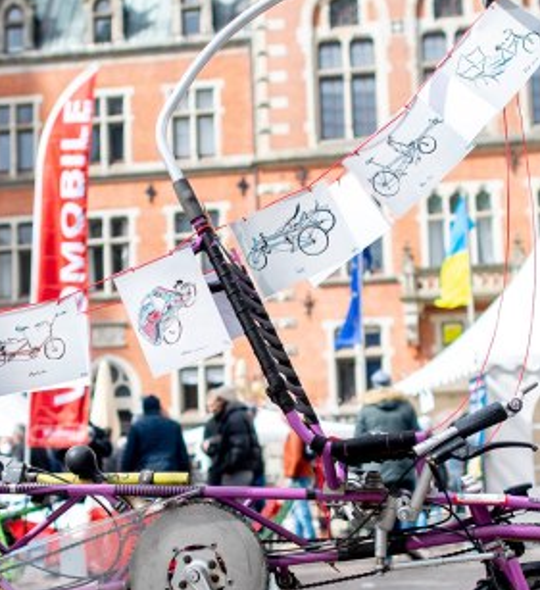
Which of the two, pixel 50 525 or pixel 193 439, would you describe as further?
pixel 193 439

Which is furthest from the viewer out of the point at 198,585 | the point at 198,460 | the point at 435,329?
the point at 435,329

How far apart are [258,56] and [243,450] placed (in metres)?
20.9

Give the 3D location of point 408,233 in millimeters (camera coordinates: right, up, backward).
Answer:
(3250, 1437, -28997)

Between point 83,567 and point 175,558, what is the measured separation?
1.03ft

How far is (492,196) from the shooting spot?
2901 centimetres

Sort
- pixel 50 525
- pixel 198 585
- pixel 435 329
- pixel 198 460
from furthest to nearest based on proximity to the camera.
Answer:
pixel 435 329
pixel 198 460
pixel 50 525
pixel 198 585

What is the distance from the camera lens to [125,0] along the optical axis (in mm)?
33678

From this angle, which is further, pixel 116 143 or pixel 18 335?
pixel 116 143

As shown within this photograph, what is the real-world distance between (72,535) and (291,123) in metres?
26.5

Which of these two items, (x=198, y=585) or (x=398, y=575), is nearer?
(x=198, y=585)

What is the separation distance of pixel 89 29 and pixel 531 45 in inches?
1193

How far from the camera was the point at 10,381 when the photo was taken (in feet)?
12.5

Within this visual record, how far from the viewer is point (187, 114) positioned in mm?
31618

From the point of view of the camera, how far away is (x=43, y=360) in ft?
12.5

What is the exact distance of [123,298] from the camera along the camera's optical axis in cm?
366

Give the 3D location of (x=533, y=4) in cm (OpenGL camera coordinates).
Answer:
(612, 672, -2896)

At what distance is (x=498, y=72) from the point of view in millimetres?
3752

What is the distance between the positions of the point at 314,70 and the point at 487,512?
2698cm

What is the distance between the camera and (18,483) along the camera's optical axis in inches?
136

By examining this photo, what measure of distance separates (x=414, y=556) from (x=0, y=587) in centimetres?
121

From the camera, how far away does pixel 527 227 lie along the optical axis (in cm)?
2737

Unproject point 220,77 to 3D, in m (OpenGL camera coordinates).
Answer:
(-1.24, 5.40, -31.15)
